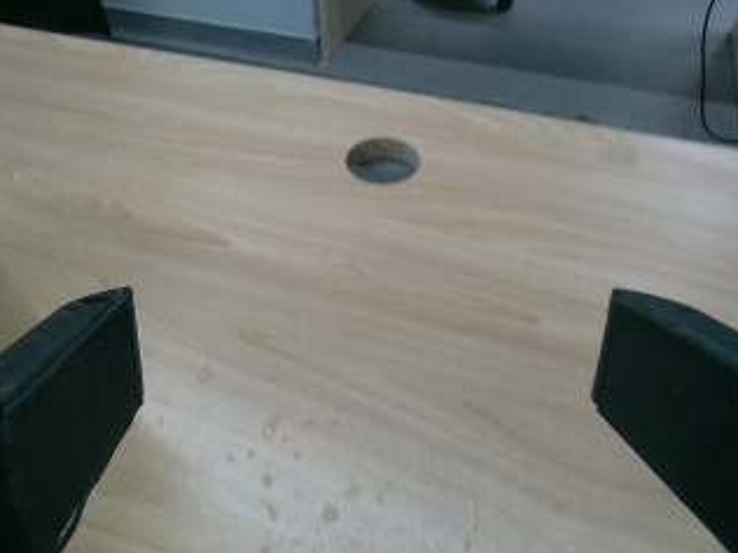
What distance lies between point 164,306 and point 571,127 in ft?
0.980

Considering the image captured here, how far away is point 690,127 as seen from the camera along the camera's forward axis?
4.479ft

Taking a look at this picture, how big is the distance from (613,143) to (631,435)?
0.322m

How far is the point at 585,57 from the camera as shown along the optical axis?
61.74 inches

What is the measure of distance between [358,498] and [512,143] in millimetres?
258

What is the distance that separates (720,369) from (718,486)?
0.016m

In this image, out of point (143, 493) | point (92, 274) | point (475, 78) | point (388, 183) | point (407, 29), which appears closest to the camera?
point (143, 493)

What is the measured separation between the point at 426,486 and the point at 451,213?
164mm

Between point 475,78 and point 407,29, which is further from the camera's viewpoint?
point 407,29

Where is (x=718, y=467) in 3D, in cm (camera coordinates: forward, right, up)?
(7.1, 4.6, -2.5)

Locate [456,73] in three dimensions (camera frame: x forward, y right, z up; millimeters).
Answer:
(1510, 252, 595)

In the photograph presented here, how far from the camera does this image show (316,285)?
0.277m

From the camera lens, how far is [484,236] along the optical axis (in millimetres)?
304

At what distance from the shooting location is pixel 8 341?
155 mm

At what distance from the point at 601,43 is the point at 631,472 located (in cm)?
171.7

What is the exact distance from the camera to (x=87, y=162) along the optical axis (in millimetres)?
340

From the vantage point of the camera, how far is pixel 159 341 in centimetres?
25.2

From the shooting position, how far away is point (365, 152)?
0.361m

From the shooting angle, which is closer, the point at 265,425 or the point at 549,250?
the point at 265,425

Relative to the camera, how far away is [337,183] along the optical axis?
1.084 ft

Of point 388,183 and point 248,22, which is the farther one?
point 248,22

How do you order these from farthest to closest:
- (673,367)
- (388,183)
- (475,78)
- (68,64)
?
(475,78), (68,64), (388,183), (673,367)

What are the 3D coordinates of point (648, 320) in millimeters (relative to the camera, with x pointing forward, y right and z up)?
(81, 42, -7)
